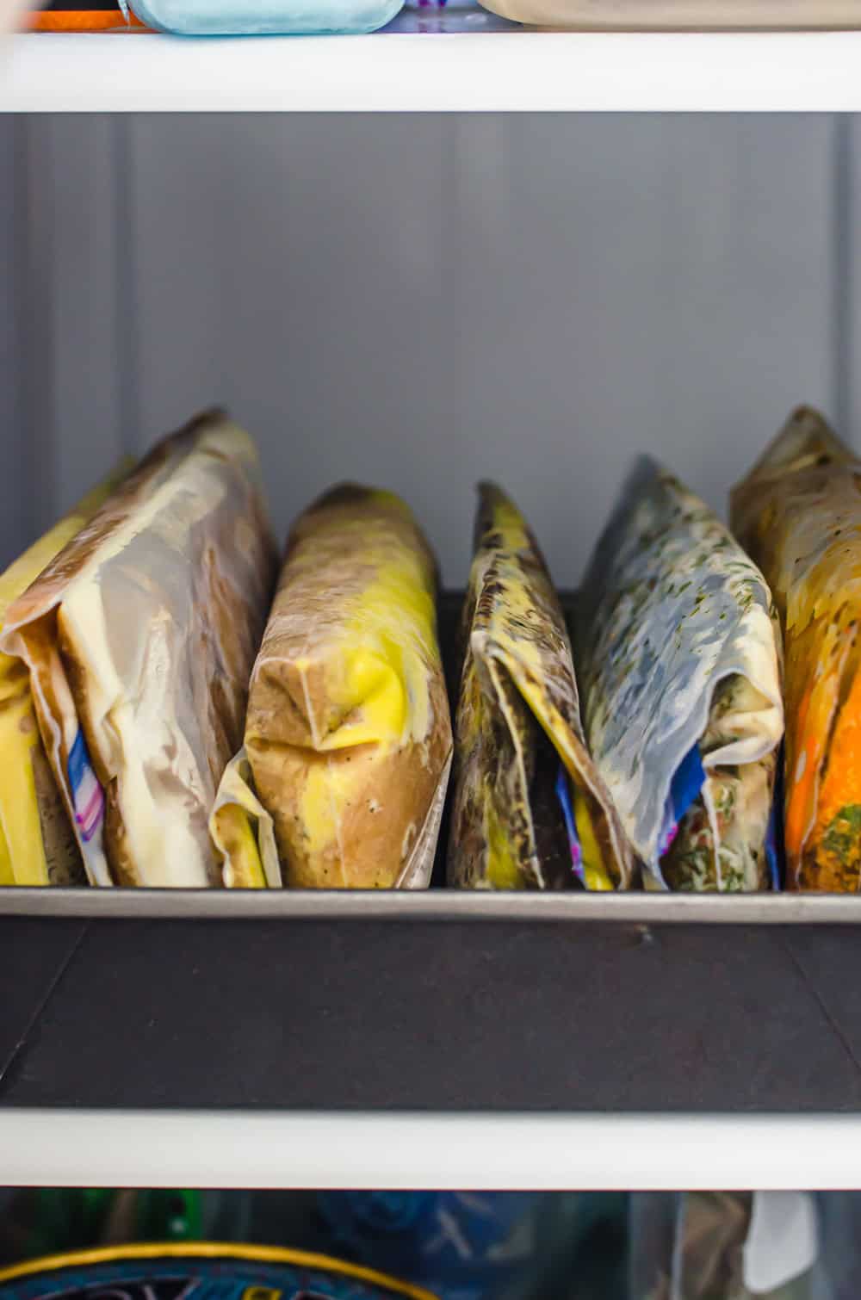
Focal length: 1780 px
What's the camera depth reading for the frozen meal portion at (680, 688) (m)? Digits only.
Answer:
0.689
